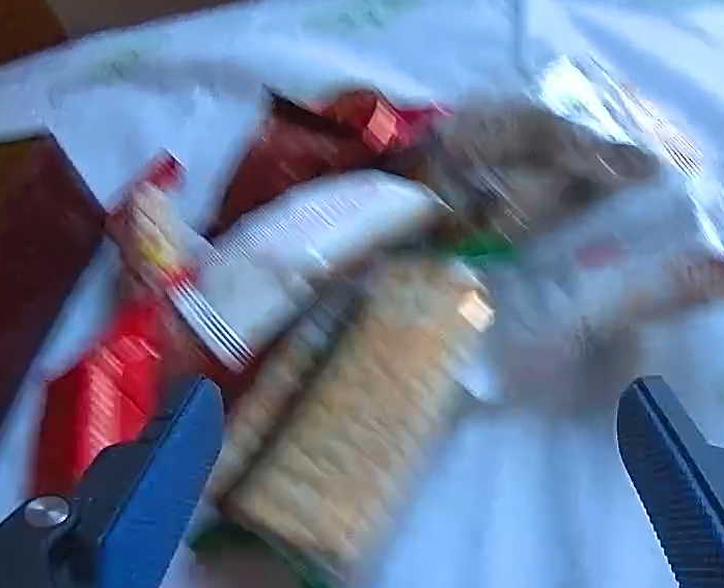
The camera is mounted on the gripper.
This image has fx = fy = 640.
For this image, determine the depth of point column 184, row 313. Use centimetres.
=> Close to 18 centimetres.
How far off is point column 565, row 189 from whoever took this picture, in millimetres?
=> Maybe 182 millimetres.
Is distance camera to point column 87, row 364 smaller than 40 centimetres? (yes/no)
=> yes
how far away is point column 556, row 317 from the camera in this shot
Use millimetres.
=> I'd say 164 millimetres.
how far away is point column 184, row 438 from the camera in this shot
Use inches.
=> About 4 inches from the camera.
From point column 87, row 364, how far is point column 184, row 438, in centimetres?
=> approx 9 centimetres
